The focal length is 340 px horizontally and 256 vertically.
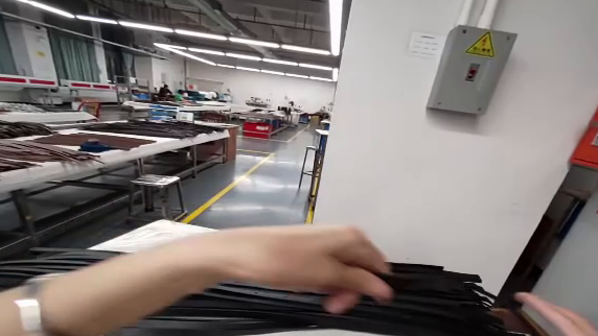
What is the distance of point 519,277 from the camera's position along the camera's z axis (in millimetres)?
1704

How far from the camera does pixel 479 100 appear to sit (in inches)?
35.97

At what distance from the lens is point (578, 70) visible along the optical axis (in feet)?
2.853

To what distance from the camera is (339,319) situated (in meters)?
0.496

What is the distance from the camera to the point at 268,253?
0.178m

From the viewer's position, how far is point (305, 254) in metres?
0.186

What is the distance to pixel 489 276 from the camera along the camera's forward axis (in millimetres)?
1140

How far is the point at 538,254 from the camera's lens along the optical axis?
1935 mm

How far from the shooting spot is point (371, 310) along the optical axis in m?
0.498
